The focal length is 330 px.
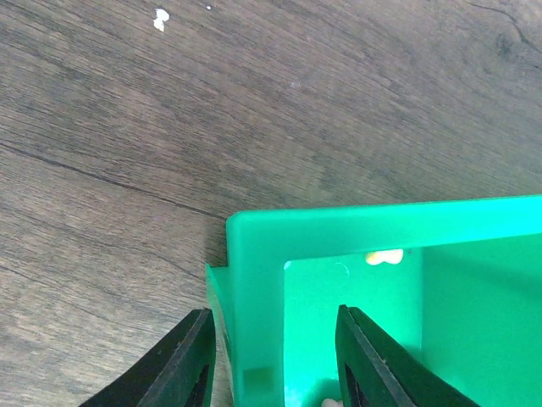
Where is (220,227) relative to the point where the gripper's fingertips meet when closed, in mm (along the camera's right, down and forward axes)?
(-24, -26, 47)

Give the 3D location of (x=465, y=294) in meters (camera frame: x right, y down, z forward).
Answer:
(0.087, 0.040, 0.150)

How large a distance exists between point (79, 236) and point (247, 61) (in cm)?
9.8

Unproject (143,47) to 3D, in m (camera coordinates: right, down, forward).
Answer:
(-0.051, -0.062, 0.128)

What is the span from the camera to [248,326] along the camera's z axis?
0.071 m

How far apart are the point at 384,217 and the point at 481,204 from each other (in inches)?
1.17

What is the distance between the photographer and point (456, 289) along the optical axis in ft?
0.506

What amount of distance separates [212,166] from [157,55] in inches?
1.89

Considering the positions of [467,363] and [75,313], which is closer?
[75,313]

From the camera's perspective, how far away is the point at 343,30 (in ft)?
0.496

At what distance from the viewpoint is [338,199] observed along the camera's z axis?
157mm

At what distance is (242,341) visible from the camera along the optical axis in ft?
0.236

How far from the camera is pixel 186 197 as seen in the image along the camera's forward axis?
0.137 metres

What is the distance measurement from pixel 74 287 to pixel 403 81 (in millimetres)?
172

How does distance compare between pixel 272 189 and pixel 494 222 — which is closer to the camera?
pixel 494 222

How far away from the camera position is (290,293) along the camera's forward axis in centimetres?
14.7

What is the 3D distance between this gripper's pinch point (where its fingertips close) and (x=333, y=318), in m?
0.069

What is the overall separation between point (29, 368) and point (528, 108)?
0.272 meters

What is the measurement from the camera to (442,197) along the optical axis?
17.4cm

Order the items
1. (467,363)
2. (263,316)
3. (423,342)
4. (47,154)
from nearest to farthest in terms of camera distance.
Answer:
(263,316) < (47,154) < (467,363) < (423,342)

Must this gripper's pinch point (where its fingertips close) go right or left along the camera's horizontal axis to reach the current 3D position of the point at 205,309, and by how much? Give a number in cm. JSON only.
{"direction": "left", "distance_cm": 1.9}

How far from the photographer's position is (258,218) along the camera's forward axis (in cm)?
6.7

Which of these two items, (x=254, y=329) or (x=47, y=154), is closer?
(x=254, y=329)

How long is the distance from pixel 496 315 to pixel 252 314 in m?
0.120

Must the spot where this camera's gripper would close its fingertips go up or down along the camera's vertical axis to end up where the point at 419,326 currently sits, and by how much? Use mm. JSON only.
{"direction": "down", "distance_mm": 28}

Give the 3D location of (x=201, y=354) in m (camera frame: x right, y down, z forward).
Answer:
(-0.018, 0.035, 0.079)

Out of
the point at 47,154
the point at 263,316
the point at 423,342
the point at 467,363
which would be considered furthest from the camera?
the point at 423,342
